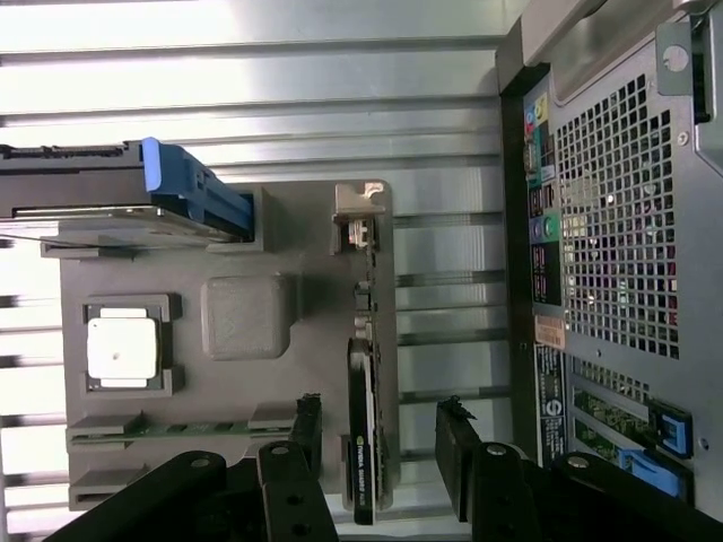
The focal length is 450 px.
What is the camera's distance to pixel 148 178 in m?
0.133

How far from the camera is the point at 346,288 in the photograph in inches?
11.66

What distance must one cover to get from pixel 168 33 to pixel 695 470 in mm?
369

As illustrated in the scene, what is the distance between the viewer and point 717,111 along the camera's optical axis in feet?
0.489

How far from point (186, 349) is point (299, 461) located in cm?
21.9

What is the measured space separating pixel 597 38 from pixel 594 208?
7.7 centimetres

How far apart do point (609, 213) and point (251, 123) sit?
0.735ft

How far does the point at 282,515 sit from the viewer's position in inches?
3.06

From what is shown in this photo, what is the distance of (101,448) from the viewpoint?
0.874 feet

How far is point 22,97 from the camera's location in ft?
0.974

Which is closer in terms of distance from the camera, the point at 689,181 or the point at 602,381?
the point at 689,181

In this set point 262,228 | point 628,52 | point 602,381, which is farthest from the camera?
point 262,228

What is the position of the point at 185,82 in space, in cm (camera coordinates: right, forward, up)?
(-11.8, 29.8, 13.1)

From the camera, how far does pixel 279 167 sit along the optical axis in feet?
0.984

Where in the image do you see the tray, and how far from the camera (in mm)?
(250, 242), 258 mm

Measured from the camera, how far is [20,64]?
0.297 metres

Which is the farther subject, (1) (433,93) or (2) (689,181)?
(1) (433,93)

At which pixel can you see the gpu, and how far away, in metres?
(362, 453), 0.221 metres

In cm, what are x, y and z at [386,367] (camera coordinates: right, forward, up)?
(1.8, 29.8, -6.1)
